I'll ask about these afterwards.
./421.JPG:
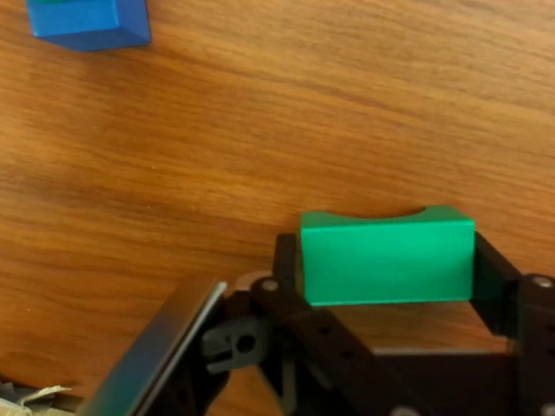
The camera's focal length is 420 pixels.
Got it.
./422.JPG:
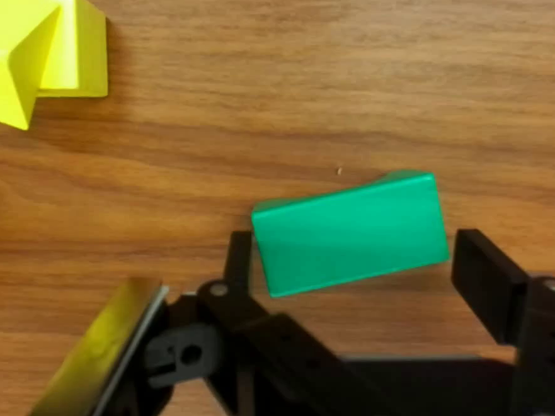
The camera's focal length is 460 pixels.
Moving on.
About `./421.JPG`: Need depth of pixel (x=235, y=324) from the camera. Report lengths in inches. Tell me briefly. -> It's about 4.5 inches away.
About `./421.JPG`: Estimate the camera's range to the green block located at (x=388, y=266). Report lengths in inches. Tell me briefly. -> The camera is 5.8 inches from the green block located at (x=388, y=266).
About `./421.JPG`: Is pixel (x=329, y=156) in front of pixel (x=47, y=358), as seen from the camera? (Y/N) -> Y
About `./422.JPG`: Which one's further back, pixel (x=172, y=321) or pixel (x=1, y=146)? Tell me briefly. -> Pixel (x=1, y=146) lies farther out.
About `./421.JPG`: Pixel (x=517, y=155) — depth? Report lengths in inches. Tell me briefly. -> It's roughly 6.4 inches from the lens.
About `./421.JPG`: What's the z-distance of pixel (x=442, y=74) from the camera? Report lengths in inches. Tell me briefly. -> Its depth is about 6.3 inches.
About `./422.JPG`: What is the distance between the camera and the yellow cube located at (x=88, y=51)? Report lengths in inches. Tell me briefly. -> About 6.4 inches.
